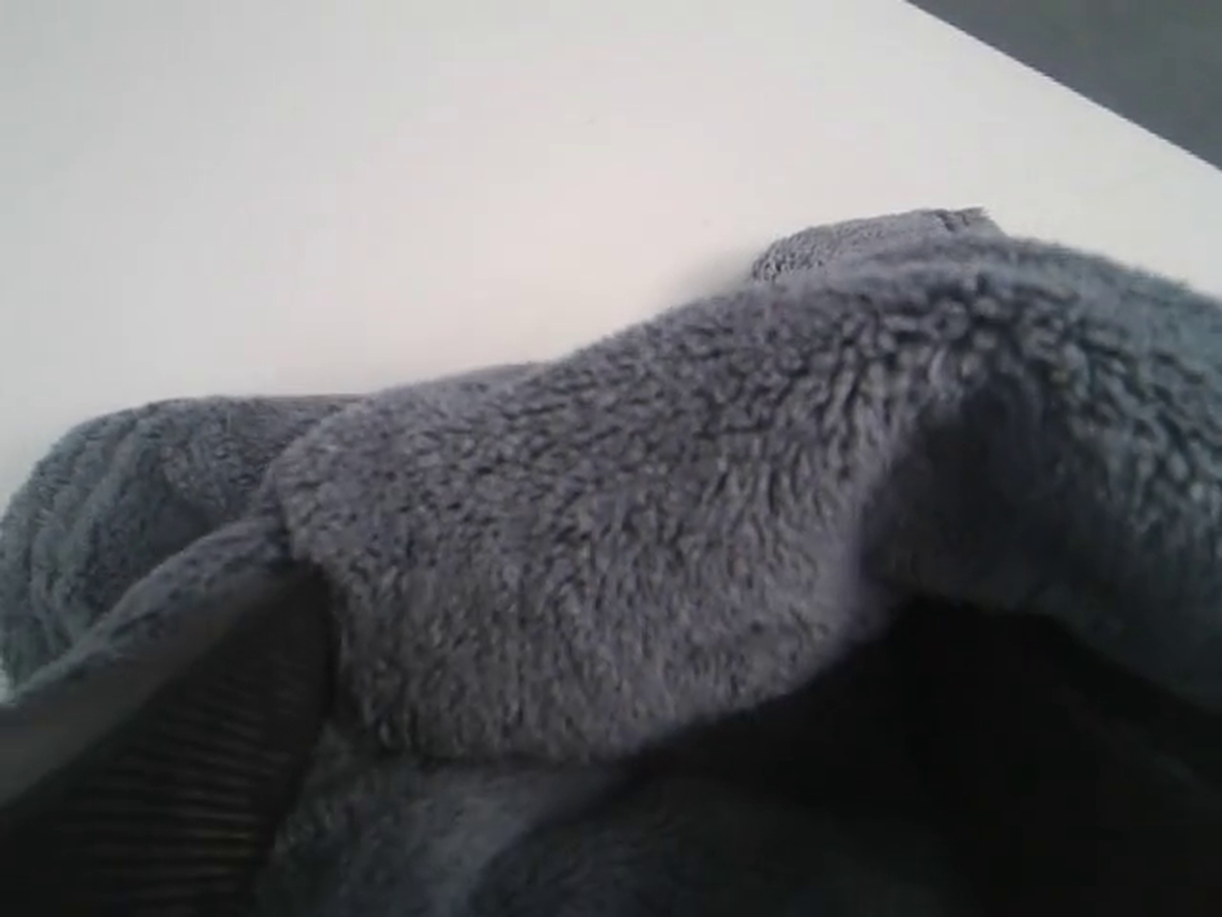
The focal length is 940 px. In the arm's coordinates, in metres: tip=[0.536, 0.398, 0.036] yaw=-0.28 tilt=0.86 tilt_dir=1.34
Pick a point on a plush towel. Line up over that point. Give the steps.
Plush towel: pixel (631, 574)
Where the gripper would land: (621, 685)
Error right in the picture ≈ 0.002 m
Error up in the picture ≈ 0.004 m
Picture right, in the arm's axes = (cos(yaw), sin(yaw)) = (cos(-0.28), sin(-0.28)) = (0.961, -0.276)
Picture up, in the arm's axes = (-sin(yaw), cos(yaw)) = (0.276, 0.961)
Move = error right * picture right + error up * picture up = 0.002 * (0.961, -0.276) + 0.004 * (0.276, 0.961) = (0.003, 0.003) m
New position = tip + move = (0.536, 0.398) + (0.003, 0.003) = (0.539, 0.401) m
Length of the move = sqrt(0.003^2 + 0.003^2) = 0.004 m
Lined up to begin with (within 0.02 m)? 0.004 < 0.02, so yes
